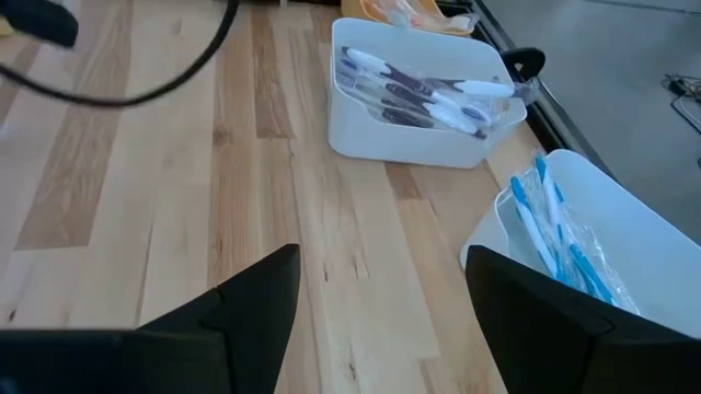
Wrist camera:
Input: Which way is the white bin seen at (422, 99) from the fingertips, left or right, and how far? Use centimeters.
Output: Estimate: 6.4 centimeters to the right.
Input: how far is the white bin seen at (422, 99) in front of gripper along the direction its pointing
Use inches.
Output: 11.4 inches forward.
